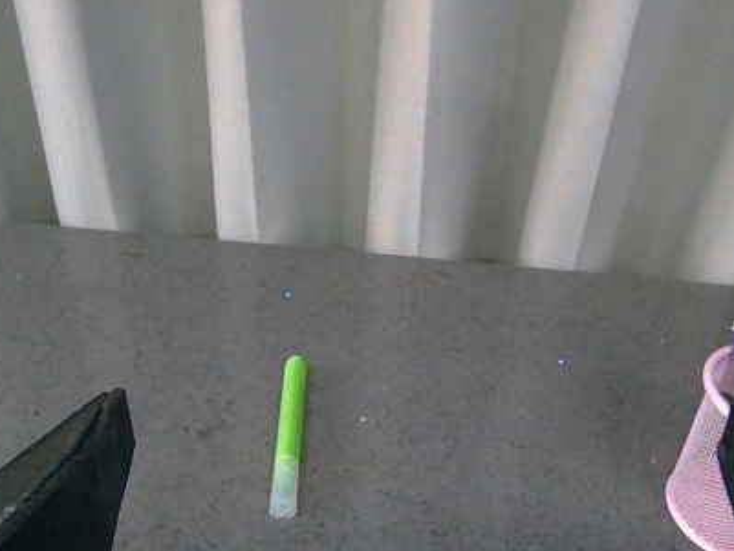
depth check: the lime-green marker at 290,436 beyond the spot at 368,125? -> no
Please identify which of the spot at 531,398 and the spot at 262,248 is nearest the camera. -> the spot at 531,398
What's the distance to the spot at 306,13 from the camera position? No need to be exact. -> about 594 mm
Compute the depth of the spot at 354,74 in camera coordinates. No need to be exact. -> about 631 mm
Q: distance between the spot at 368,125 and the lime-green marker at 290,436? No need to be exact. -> about 302 mm
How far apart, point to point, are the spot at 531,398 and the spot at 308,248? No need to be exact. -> about 271 mm
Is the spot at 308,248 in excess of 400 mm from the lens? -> yes
